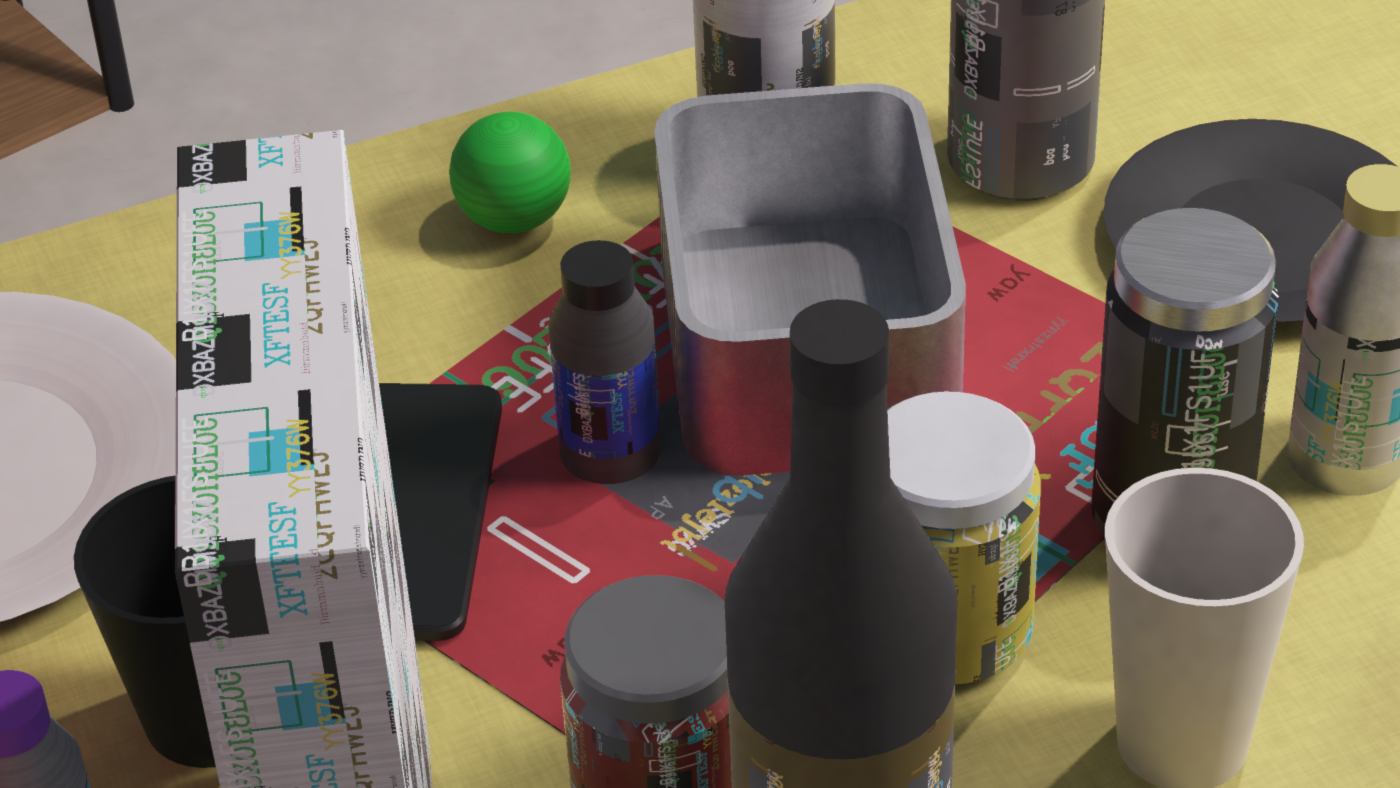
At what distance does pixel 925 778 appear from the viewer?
1.022 meters

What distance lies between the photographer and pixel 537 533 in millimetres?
1294

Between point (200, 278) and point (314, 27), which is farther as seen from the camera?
point (314, 27)

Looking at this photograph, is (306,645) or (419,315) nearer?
(306,645)

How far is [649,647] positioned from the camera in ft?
3.585

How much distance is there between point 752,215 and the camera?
4.702ft

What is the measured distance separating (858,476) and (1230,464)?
0.324 metres

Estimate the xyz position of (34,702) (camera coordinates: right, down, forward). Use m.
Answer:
(-0.234, 0.108, 1.080)

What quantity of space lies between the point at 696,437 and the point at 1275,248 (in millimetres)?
297

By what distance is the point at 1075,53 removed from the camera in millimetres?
1395

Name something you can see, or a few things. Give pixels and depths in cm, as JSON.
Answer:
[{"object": "bottle", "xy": [604, 367], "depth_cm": 127.1}, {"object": "jar", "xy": [1184, 351], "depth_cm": 118.2}]

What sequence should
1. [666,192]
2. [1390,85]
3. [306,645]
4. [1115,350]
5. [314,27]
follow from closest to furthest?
[306,645] → [1115,350] → [666,192] → [1390,85] → [314,27]

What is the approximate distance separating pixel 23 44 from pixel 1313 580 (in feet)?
5.369

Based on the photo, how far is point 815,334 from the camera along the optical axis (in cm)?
92.5

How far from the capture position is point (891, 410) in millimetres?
1192

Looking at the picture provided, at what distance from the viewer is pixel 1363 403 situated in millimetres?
1261

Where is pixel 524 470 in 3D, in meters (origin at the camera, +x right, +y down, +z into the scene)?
(-0.076, 0.033, 1.323)

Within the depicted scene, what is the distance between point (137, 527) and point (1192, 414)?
41.4cm
